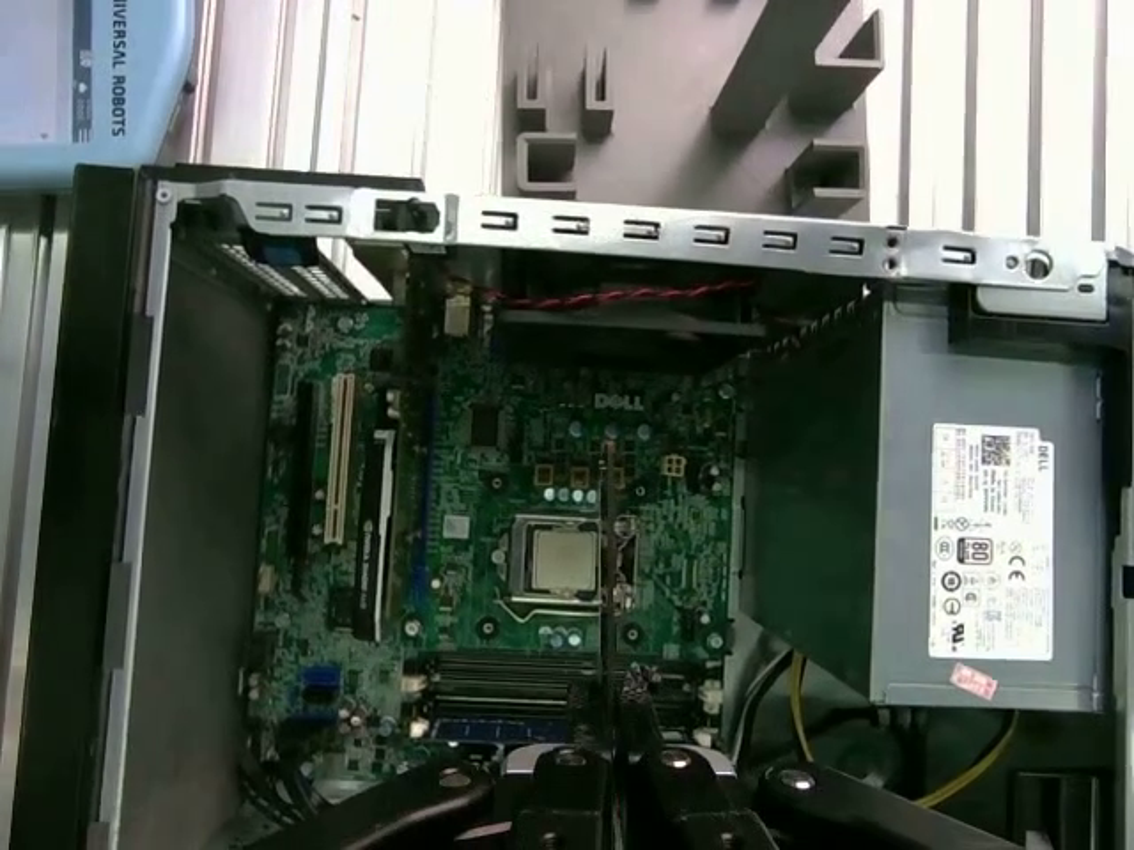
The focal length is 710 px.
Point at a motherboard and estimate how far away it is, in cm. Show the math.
Location: (438, 548)
Edges: (260, 542), (729, 585)
Size in pixels = √((729 - 260)² + (585 - 542)²) = 471 px
Actual size ≈ 24.5 cm
Distance from the camera = focal length · actual size / size in pixels = 710 · 24.5 / 471 = 36.9 cm
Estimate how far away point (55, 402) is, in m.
0.21
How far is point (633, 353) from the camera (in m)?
0.29
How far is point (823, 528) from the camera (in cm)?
27.7
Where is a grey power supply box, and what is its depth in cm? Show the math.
Location: (908, 601)
Edges: (921, 706), (935, 304)
Size in pixels = √((935 - 921)² + (706 - 304)²) = 402 px
Actual size ≈ 13.4 cm
Distance from the camera = focal length · actual size / size in pixels = 710 · 13.4 / 402 = 23.7 cm
